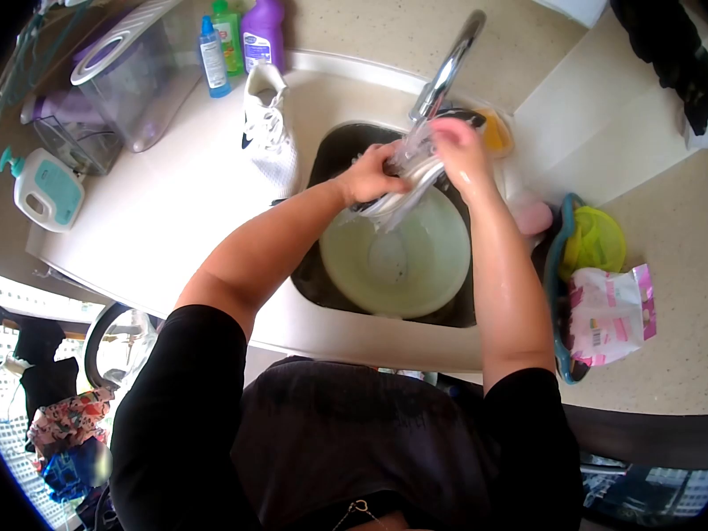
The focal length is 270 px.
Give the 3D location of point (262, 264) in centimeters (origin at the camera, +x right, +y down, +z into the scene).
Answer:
(-9.5, -0.1, 27.3)

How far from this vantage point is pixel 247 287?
261mm

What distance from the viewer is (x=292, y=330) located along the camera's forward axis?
394 millimetres

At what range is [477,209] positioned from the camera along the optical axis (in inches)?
10.83

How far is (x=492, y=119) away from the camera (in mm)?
506

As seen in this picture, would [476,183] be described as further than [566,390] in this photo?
No

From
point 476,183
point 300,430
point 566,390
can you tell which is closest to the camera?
point 300,430

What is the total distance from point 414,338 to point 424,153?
27.9cm

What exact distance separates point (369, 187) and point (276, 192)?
138 mm

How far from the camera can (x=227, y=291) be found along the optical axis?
9.61 inches

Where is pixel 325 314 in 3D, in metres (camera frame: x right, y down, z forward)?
(-0.043, 0.074, 0.407)

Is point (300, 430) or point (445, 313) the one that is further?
point (445, 313)

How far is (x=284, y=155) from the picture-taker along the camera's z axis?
0.396 m

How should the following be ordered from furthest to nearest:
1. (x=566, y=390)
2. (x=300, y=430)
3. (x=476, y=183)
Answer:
(x=566, y=390), (x=476, y=183), (x=300, y=430)

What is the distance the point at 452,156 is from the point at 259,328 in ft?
1.180

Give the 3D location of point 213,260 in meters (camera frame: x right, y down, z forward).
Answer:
(-0.147, -0.004, 0.257)

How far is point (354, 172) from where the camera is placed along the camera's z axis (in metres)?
0.355

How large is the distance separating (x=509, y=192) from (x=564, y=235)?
0.543 ft

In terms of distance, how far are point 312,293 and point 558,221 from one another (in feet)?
1.890

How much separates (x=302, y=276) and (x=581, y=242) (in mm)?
613

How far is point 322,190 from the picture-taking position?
13.13 inches

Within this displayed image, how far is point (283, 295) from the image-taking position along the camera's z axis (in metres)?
0.405
